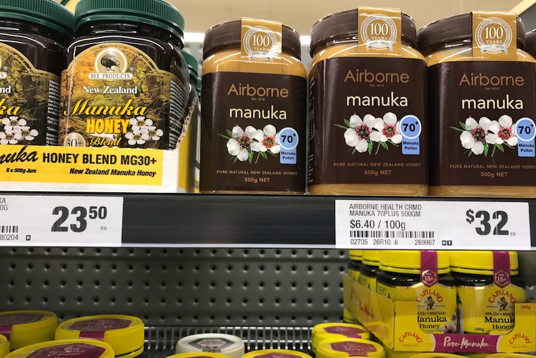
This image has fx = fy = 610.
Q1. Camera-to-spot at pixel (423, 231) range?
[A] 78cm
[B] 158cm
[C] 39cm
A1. [C]

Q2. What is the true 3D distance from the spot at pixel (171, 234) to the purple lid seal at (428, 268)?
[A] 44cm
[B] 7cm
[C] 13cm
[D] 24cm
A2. [D]

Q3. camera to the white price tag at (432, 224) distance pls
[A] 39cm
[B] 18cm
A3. [A]

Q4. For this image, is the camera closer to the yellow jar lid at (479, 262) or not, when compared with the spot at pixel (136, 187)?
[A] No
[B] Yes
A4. [A]

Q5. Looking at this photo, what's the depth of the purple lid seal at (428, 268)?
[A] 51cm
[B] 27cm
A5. [A]

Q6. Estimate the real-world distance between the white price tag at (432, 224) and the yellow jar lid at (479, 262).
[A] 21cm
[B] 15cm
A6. [B]

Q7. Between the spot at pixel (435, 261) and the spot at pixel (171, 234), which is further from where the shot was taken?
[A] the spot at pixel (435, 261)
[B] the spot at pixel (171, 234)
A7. [A]

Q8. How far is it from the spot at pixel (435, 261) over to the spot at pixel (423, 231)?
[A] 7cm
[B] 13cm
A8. [B]

